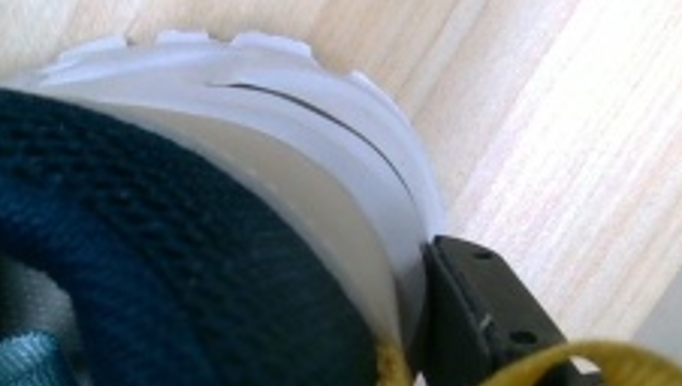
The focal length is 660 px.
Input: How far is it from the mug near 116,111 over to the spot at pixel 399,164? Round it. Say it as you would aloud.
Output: Not found
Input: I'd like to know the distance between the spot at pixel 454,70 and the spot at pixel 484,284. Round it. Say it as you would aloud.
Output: Six centimetres
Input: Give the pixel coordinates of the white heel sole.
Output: 297,146
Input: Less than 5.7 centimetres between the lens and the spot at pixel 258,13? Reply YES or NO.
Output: NO
